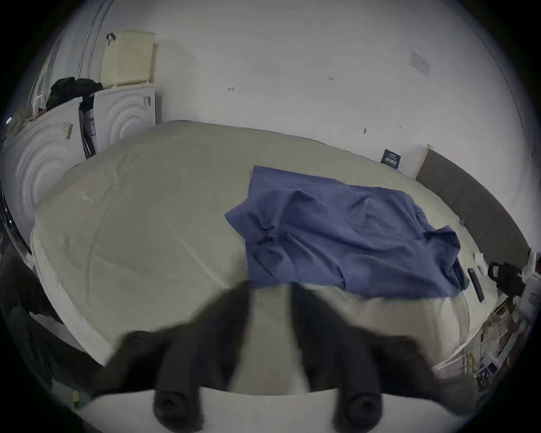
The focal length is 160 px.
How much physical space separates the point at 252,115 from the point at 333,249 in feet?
3.528

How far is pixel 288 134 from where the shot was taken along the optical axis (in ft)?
3.330

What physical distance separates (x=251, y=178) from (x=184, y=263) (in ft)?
0.824

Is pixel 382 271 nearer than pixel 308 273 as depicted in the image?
No

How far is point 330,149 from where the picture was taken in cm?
84.0

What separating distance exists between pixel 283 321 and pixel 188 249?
0.497 feet

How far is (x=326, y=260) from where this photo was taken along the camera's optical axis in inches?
7.71

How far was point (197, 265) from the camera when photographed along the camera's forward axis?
0.598ft

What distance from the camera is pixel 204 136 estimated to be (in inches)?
24.49

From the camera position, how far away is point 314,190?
13.71 inches

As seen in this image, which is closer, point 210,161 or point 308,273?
point 308,273

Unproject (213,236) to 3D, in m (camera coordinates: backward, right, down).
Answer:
(-0.223, -0.084, 0.028)

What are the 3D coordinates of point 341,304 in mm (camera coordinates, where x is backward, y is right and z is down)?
(-172, 90, 112)

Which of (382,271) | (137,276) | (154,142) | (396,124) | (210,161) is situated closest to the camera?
(137,276)

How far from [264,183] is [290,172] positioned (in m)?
0.105

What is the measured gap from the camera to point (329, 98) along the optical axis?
0.821m

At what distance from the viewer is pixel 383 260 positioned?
215 mm

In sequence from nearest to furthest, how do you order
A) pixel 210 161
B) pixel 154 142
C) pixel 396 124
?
pixel 210 161, pixel 154 142, pixel 396 124

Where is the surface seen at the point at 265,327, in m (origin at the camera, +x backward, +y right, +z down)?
(-0.142, -0.006, 0.116)

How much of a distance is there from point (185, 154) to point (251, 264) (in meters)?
0.434

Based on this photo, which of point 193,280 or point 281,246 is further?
point 281,246

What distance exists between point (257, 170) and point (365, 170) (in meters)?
0.559

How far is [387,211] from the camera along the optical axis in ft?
1.164
